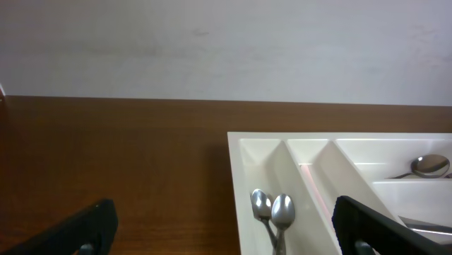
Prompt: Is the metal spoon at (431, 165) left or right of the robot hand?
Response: Right.

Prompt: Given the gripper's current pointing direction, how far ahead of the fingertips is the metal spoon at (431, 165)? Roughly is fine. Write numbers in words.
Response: Twenty-four centimetres.

